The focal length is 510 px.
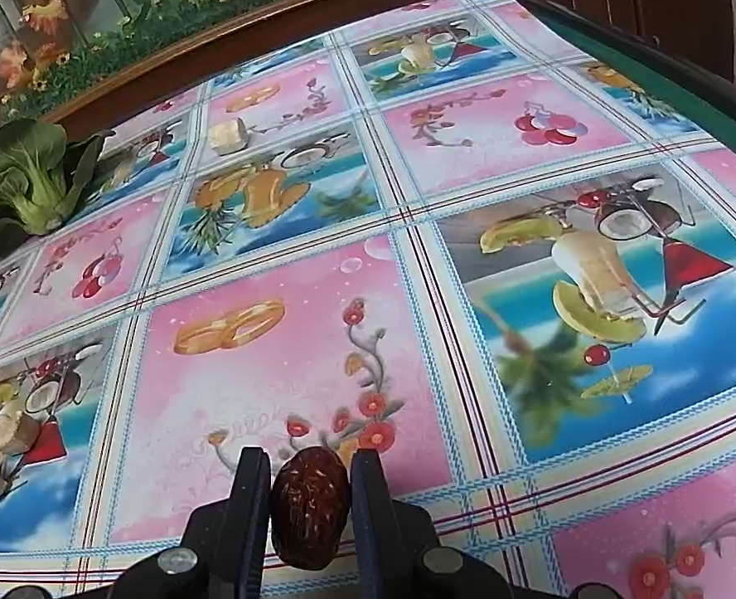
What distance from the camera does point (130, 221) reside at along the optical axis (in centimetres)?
33.7

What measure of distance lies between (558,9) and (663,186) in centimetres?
30.3

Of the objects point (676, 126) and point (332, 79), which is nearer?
point (676, 126)

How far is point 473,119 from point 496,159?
0.06m

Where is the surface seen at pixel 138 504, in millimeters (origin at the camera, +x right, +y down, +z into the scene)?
(-82, 74, 160)

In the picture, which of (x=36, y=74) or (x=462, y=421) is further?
(x=36, y=74)

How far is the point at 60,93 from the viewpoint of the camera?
1085mm

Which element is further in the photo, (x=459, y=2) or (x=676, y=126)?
(x=459, y=2)

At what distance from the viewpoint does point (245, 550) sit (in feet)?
0.25

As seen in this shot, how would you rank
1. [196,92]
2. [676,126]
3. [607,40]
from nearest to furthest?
[676,126], [607,40], [196,92]

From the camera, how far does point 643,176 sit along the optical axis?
0.22 meters

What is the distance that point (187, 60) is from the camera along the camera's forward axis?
106.8 centimetres

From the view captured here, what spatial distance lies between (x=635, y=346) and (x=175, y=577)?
151 millimetres

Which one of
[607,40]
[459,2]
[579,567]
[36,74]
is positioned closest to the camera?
[579,567]

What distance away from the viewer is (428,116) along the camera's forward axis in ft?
1.04

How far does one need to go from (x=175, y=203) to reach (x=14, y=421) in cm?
18.8

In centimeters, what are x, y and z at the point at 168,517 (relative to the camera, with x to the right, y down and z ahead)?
(-6.7, 7.4, 15.4)

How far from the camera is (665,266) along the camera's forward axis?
0.573 feet

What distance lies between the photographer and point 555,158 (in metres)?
0.25

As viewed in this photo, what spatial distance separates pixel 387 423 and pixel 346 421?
0.046 feet

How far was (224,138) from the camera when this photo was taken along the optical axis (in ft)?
1.18

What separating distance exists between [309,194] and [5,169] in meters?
0.28

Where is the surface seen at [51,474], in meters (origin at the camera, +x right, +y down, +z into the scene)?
(-0.136, 0.075, 0.181)
